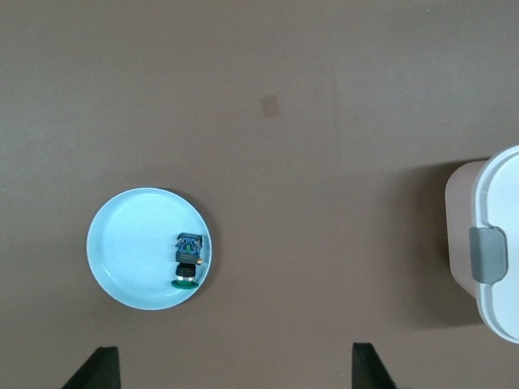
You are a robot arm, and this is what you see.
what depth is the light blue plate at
Estimated at 59.4 centimetres.
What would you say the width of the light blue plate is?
Somewhere near 18.3 centimetres.
